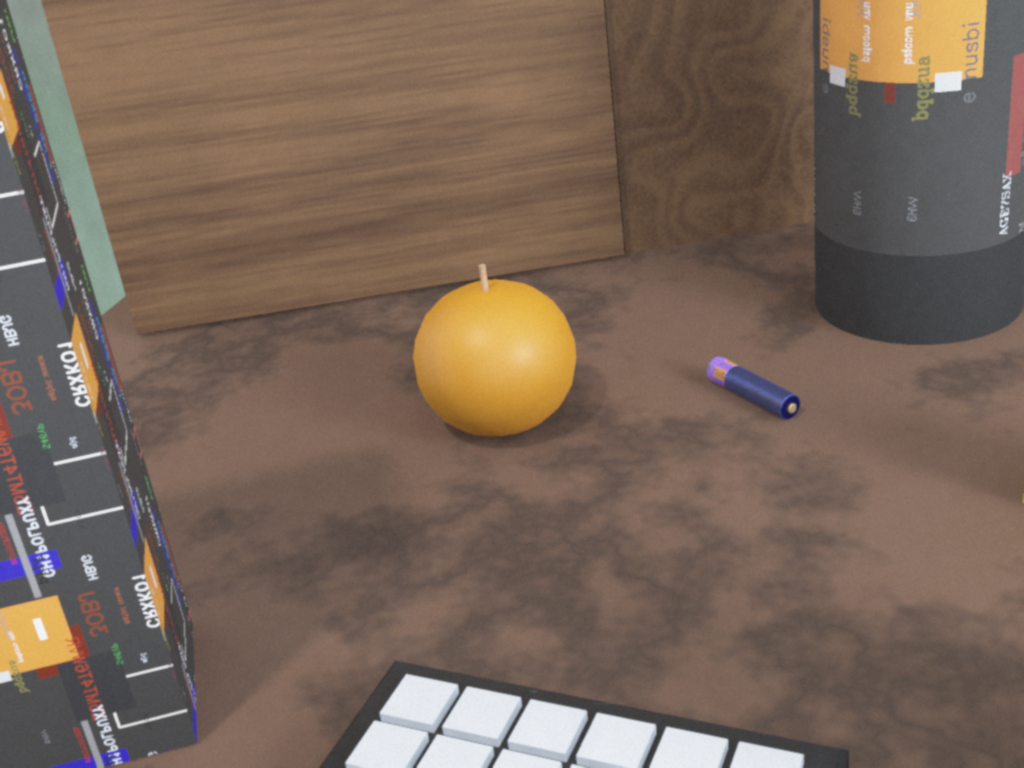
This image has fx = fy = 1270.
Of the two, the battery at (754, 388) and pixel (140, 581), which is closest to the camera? pixel (140, 581)
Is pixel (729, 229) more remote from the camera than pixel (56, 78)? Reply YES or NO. NO
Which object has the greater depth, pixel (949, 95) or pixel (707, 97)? pixel (707, 97)
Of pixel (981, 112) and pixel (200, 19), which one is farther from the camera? pixel (200, 19)
